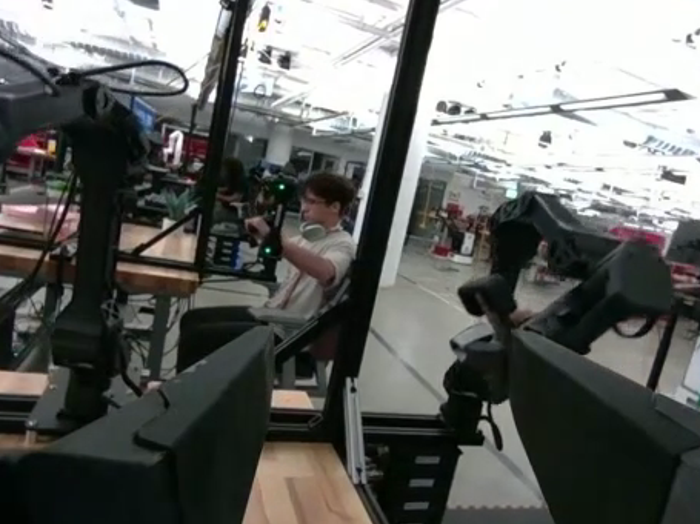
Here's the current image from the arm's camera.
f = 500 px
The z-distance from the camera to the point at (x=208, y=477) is 6.9 centimetres.
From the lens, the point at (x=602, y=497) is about 7.0 centimetres away.
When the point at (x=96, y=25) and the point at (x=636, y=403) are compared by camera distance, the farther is the point at (x=96, y=25).
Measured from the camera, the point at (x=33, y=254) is 160.2 centimetres away.
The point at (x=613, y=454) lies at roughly 6.8 centimetres from the camera.
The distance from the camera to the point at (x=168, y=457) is 5.8 centimetres.
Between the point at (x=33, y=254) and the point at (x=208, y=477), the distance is 183.2 centimetres.
